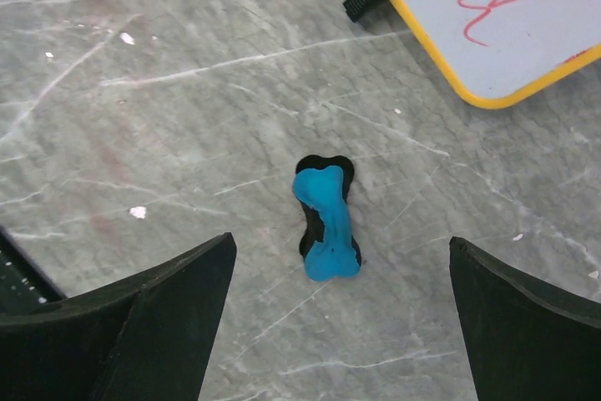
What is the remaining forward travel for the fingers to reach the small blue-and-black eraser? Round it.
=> about 5 cm
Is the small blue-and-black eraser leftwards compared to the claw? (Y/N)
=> Y
